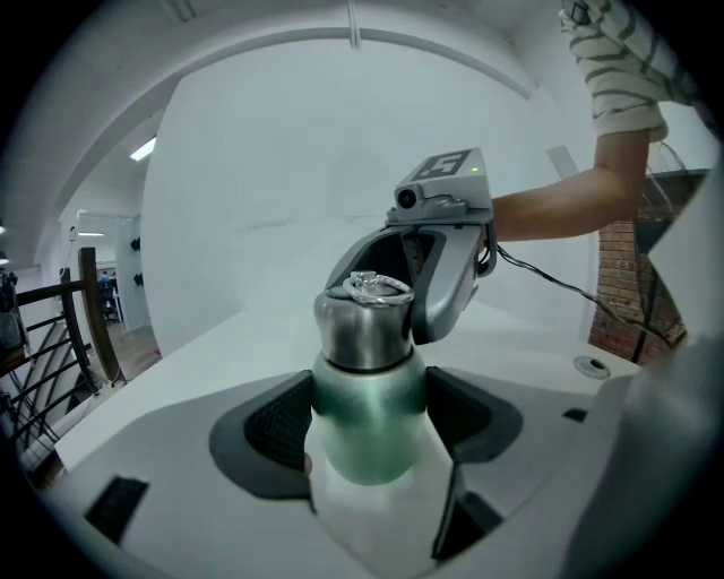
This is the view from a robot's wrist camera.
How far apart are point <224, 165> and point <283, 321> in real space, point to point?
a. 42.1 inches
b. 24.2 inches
b.
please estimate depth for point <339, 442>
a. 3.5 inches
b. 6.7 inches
a.
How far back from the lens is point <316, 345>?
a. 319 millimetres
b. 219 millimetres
a.
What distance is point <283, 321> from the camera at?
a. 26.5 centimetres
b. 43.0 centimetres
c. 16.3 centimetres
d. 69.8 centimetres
b.
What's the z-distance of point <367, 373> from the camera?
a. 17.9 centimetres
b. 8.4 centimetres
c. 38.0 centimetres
b.
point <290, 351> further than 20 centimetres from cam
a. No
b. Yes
b.
